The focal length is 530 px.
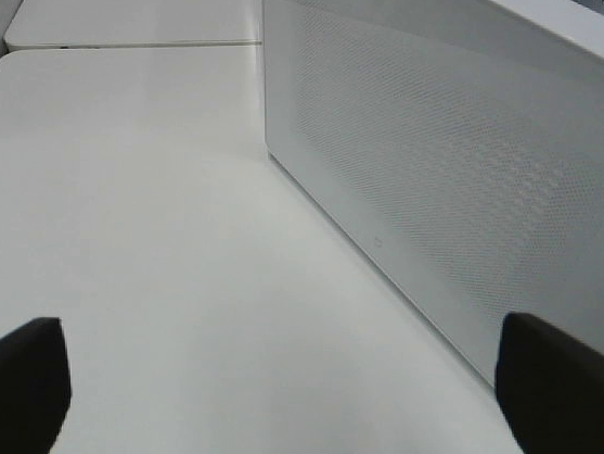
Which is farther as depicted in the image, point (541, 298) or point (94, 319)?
point (94, 319)

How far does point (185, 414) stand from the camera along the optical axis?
1.192ft

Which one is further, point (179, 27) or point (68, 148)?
point (179, 27)

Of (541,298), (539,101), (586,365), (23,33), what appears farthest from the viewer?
(23,33)

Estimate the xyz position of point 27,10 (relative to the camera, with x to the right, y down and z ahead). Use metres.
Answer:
(-0.369, -0.291, 0.710)

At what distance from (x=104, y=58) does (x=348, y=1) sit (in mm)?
421

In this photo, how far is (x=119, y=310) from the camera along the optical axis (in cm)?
41.6

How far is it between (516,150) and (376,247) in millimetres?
177

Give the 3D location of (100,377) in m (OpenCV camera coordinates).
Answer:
(-0.143, 0.106, 0.380)

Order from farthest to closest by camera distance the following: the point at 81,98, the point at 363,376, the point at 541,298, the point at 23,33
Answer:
the point at 23,33, the point at 81,98, the point at 363,376, the point at 541,298

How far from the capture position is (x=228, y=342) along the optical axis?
0.398 meters

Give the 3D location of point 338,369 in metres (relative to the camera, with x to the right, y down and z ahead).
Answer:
(0.026, 0.101, 0.385)

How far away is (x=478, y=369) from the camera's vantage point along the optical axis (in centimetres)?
38.2

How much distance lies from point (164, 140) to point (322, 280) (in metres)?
0.234

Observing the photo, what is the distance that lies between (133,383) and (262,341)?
0.312ft

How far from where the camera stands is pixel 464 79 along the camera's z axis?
0.273 m

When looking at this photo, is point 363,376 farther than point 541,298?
Yes

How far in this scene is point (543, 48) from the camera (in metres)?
0.229

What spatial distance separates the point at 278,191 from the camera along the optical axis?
1.634 ft

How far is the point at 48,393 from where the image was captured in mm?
109

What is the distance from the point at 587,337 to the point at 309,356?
0.600 ft

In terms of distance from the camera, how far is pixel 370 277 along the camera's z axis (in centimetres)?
43.6

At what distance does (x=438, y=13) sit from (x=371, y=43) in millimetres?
60
